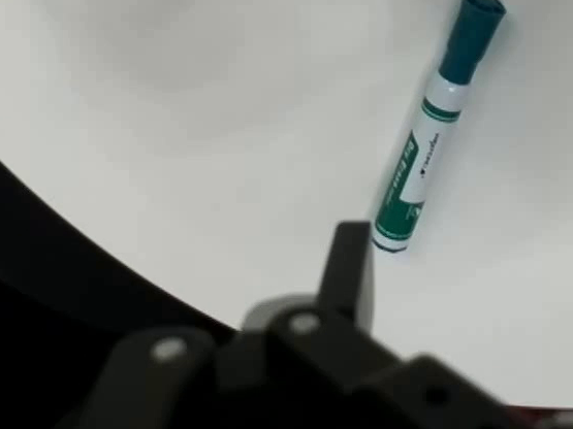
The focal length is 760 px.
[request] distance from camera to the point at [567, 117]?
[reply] roughly 0.305 m
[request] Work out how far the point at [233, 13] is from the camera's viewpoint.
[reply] roughly 0.330 m
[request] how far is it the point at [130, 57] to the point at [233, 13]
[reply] roughly 0.059 m
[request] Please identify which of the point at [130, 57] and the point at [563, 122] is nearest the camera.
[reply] the point at [563, 122]
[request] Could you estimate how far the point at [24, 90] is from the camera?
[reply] roughly 0.394 m
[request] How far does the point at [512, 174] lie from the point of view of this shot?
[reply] roughly 0.331 m
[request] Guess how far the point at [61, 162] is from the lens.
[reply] roughly 0.416 m
